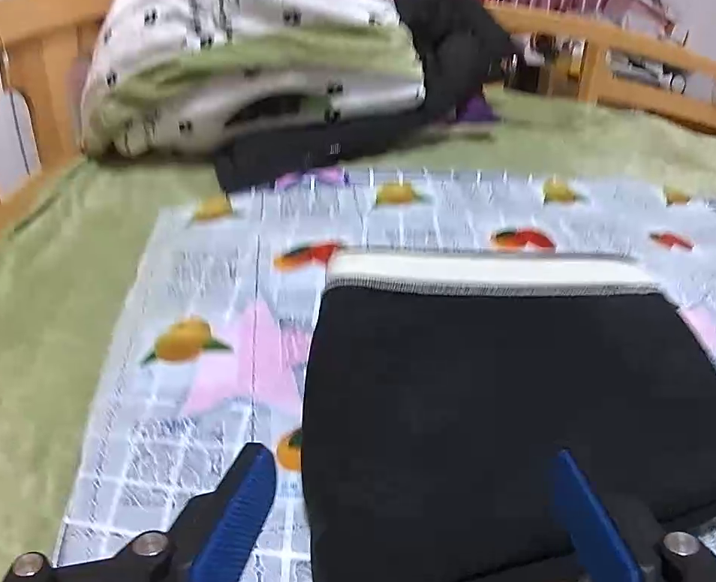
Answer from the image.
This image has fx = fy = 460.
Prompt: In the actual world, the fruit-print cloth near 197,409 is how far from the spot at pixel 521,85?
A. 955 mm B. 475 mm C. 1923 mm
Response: C. 1923 mm

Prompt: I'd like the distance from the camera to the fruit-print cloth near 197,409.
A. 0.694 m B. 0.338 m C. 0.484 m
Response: B. 0.338 m

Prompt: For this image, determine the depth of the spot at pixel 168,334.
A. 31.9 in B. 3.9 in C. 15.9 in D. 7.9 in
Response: C. 15.9 in

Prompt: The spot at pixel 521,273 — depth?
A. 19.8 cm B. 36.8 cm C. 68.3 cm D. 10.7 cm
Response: B. 36.8 cm

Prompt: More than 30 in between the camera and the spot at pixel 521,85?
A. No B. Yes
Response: B. Yes

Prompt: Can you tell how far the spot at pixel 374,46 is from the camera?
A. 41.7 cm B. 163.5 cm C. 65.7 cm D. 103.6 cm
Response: C. 65.7 cm

